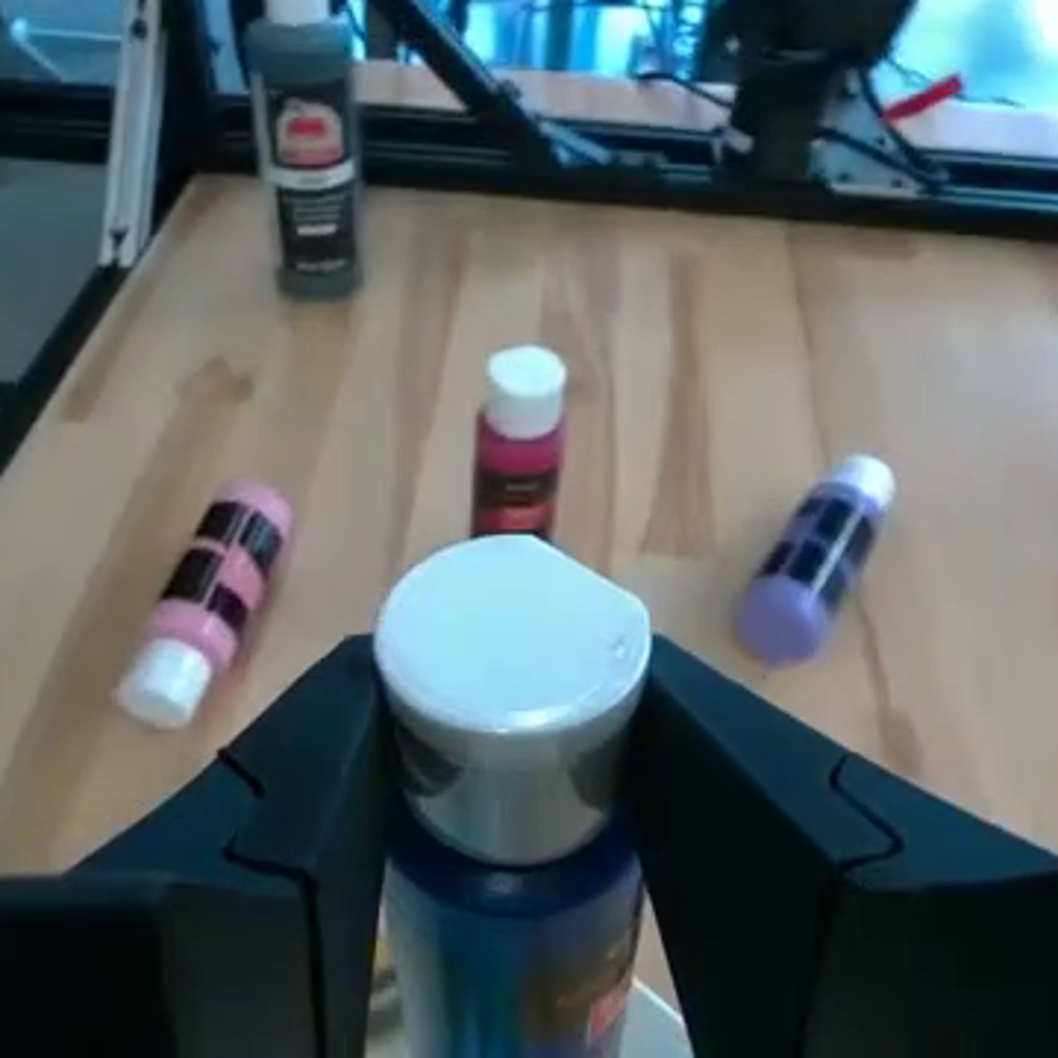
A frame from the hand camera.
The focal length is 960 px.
If a scanner swept across the photo starting from its left edge, which would it reach first, the pink bottle seen at 213,592 or the purple bottle seen at 812,562?
Answer:
The pink bottle
Is it correct to say that the blue paint bottle seen at 512,636 sits farther from the camera than the red bottle seen at 518,424?
Answer:
No
If the pink bottle seen at 213,592 should be pushed away from the red bottle seen at 518,424, do the fingers go on its right or left side in the camera image?
Answer:
Right
Working rightmost-first in the camera view, which should be grasped before the other, the purple bottle seen at 812,562 or the blue paint bottle seen at 512,636?
Answer:
The purple bottle
Relative to the purple bottle seen at 812,562, does the blue paint bottle seen at 512,636 belong to the foreground or the background of the shot?
Answer:
The foreground
